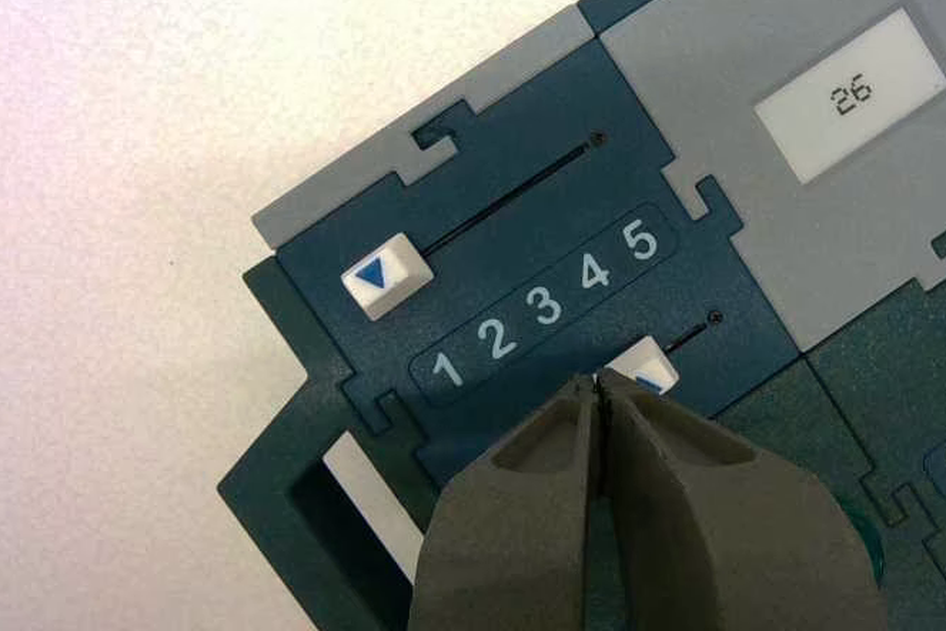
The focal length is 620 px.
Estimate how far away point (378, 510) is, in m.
0.245
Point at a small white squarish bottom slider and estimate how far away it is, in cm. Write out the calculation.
Location: (385, 277)
Opposite edges: (355, 299), (419, 253)
Apparent size = √((419 − 355)² + (299 − 253)²) = 79 px
Real size ≈ 1.9 cm
Distance from the camera = focal length × real size / apparent size = 620 × 1.9 / 79 = 14.9 cm
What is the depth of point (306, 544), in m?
0.160
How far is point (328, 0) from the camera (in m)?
0.240
